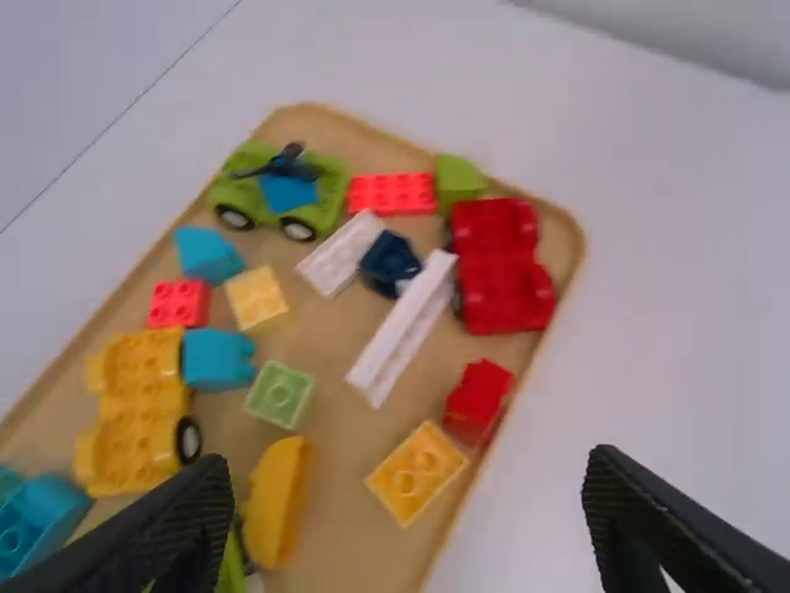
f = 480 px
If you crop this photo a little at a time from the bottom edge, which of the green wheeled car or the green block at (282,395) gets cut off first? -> the green block
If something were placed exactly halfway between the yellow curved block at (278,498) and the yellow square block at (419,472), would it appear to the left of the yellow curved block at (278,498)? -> no
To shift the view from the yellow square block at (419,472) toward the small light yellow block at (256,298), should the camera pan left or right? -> left
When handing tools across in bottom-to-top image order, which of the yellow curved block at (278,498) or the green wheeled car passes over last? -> the green wheeled car
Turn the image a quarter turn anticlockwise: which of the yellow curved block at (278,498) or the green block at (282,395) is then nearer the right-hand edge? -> the yellow curved block
